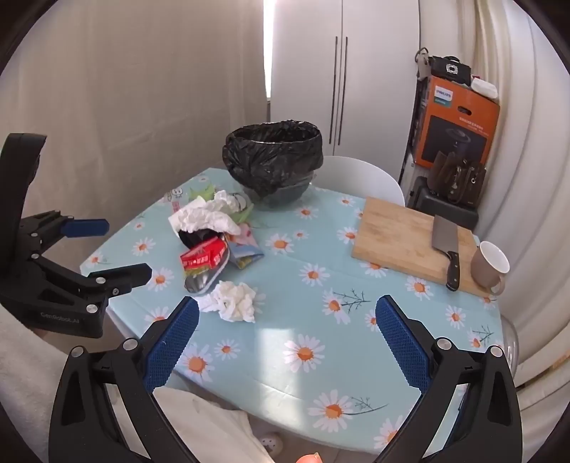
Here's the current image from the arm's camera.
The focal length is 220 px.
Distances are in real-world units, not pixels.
The distance of the spot at pixel (174, 162) from the spot at pixel (275, 251) is about 728 mm.
In camera coordinates, the spot at pixel (299, 352) has a depth of 288 mm.
Comparing the spot at pixel (459, 285) and the spot at pixel (174, 162), the smaller distance from the camera belongs to the spot at pixel (459, 285).
The direct distance between the spot at pixel (459, 285) and the spot at pixel (374, 294) works out to 210 mm.
The spot at pixel (222, 334) sits 307 mm from the camera.
The Euclidean distance from the spot at pixel (222, 334) to the spot at pixel (299, 352) measures 122 mm.
The spot at pixel (275, 251) has a depth from the camera of 450 mm.
